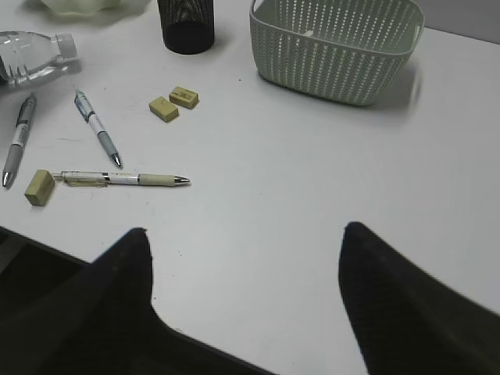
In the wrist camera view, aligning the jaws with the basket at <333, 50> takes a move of 4.2 inches right and 0.7 inches up.
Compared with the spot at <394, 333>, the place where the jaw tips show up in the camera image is higher.
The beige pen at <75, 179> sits 13.6 inches from the gripper's fingertips.
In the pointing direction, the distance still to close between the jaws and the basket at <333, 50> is 14.3 inches.
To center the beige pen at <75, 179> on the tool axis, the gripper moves 7.1 inches left and 4.1 inches down.
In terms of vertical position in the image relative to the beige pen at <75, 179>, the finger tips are further down.
